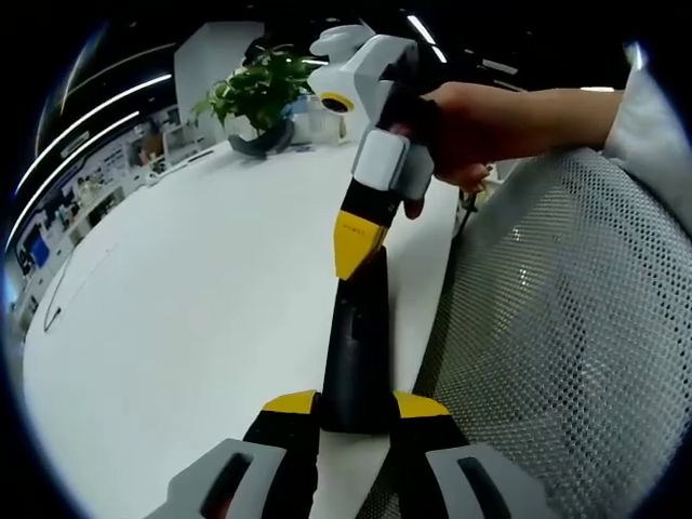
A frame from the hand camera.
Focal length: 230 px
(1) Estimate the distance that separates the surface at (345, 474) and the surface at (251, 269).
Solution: It comes to 18.5 centimeters.
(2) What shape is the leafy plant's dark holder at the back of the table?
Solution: It looks rounded and curved, with part of it sticking up to one side.
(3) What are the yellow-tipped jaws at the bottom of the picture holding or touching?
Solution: A long black object
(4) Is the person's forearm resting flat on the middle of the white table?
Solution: No, it's off to the right.
